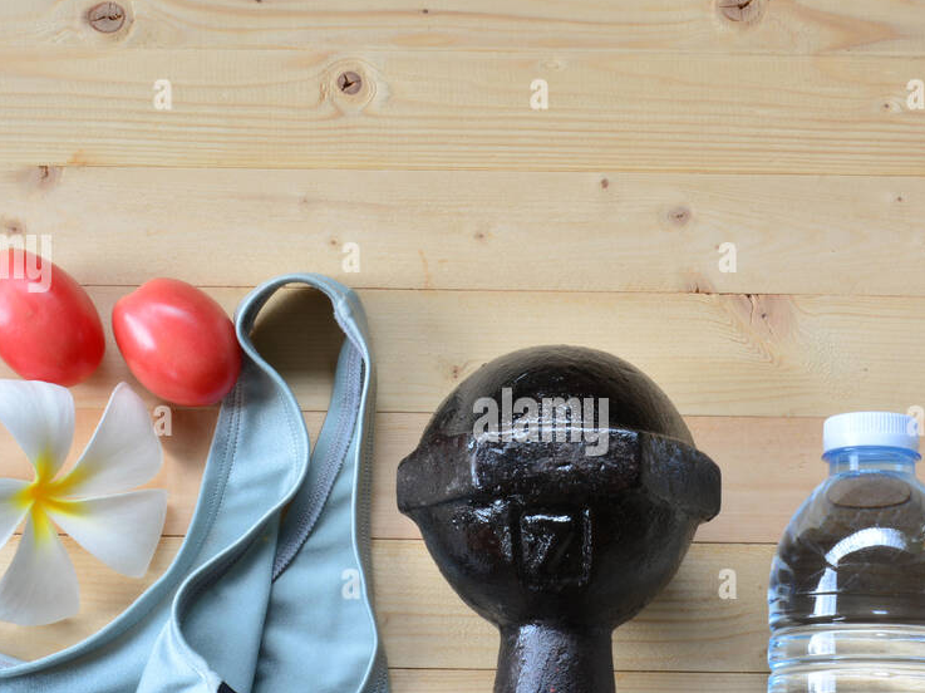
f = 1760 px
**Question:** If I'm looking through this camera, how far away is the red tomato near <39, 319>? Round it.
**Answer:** Approximately 56 cm

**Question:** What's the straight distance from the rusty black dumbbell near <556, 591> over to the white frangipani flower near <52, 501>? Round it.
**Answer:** Approximately 17 cm

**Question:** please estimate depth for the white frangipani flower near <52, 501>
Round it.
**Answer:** Approximately 56 cm

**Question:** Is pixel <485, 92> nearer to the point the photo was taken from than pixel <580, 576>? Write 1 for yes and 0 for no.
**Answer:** 0

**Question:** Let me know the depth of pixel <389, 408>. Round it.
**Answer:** Approximately 59 cm

